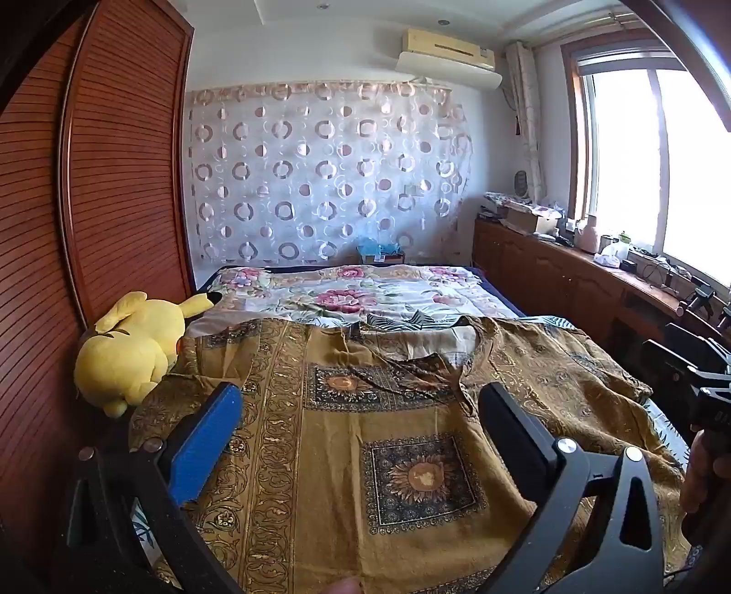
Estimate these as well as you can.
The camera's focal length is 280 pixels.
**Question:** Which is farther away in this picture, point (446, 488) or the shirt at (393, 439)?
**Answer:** That would be the shirt at (393, 439).

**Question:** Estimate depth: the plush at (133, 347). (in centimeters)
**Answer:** The depth is 46.3 cm.

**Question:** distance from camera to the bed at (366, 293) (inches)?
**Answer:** I'd estimate 49.1 in.

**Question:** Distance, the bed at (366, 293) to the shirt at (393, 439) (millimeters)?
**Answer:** Looks like 1015 mm.

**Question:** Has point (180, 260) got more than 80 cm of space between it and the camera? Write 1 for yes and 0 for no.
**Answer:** 1

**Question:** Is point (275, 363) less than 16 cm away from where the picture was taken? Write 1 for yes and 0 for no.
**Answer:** 0

